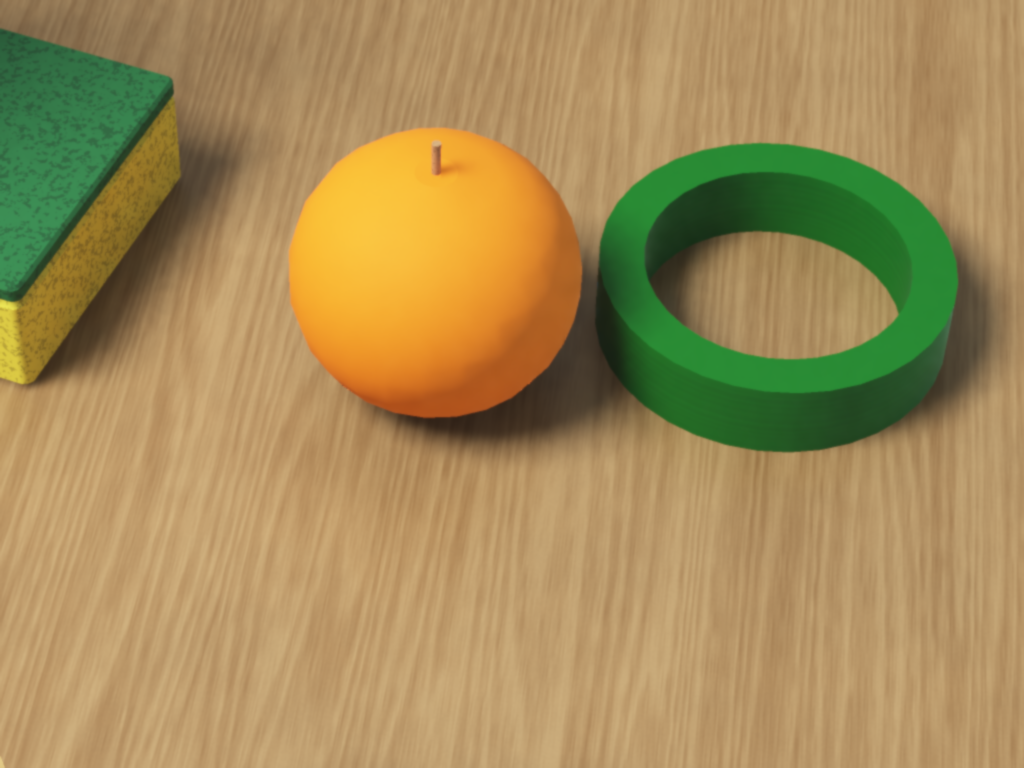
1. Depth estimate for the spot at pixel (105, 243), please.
about 78.3cm
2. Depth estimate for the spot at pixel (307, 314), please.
about 73.0cm
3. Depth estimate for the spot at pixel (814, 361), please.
about 74.6cm
